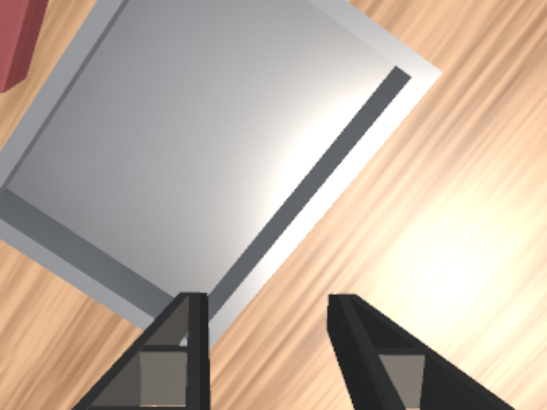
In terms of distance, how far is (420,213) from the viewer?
259 millimetres

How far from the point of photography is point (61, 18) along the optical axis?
0.223m

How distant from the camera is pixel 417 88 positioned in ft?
0.709

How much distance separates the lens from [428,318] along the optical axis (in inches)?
10.88

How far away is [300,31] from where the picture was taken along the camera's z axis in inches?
8.97

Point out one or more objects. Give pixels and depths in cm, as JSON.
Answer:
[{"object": "tray", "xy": [196, 121], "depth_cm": 23.8}]
